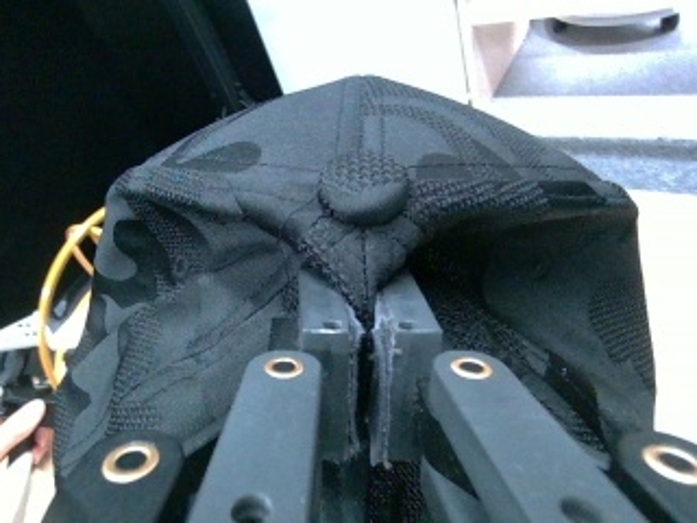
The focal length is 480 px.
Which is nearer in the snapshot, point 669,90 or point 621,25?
point 669,90

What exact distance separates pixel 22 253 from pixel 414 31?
144.1cm

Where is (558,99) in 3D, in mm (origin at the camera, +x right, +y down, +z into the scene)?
(675, -525, 1585)

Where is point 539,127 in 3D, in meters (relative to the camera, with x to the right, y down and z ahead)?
(0.587, -0.416, 1.518)

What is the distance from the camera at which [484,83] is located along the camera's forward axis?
1612mm

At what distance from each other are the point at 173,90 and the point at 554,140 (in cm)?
129.6

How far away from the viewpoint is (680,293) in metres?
0.41

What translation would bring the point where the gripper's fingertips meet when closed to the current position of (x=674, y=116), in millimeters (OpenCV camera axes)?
(897, -407, 1268)

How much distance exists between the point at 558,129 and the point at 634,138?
0.663 feet

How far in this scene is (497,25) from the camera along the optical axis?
160.3 cm

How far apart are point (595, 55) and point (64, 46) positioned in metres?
1.77

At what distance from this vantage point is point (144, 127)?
175.0cm

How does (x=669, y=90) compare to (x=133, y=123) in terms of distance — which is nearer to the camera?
(x=669, y=90)

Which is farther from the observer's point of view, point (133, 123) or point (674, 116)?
point (133, 123)

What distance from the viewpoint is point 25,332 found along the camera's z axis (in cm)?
42.0

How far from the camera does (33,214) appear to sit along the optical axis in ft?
4.82

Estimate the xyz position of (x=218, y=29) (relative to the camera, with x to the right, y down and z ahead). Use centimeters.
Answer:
(-41.9, -74.9, 149.0)

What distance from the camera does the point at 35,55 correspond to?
136.9 cm

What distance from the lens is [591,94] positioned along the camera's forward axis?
1.55m

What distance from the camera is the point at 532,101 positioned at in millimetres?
1615

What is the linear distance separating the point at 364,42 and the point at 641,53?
903mm

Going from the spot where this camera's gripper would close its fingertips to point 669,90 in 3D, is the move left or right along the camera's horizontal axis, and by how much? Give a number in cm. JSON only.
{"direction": "right", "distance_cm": 93.4}

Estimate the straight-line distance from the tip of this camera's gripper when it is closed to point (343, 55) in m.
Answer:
1.61

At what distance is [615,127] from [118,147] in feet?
5.36
